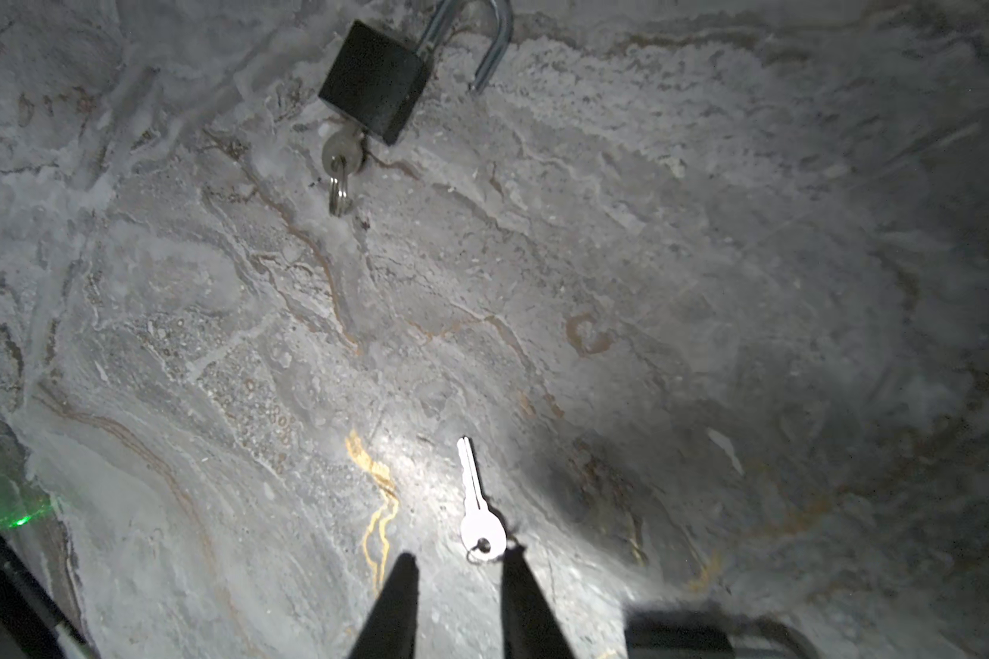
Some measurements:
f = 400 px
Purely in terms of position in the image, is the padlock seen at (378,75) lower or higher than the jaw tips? In the image, the padlock seen at (378,75) appears higher than the jaw tips.
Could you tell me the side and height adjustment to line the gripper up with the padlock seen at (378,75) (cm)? Just 3 cm to the left and 10 cm up.
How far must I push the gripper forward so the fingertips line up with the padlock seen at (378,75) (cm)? Estimated 10 cm.
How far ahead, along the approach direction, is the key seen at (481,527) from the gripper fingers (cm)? Estimated 4 cm.
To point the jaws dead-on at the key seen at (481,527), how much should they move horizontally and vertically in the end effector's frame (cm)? The in-plane displacement from the gripper axis to the key seen at (481,527) amounts to 1 cm to the right and 3 cm down.
